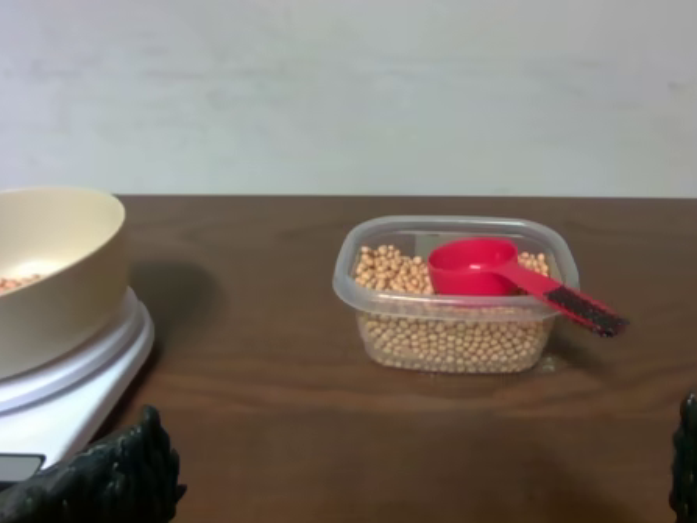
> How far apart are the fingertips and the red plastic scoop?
~0.269 m.
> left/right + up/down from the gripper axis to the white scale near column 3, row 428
Left by 0.235 m, down by 0.126 m.
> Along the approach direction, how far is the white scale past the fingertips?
~0.152 m.
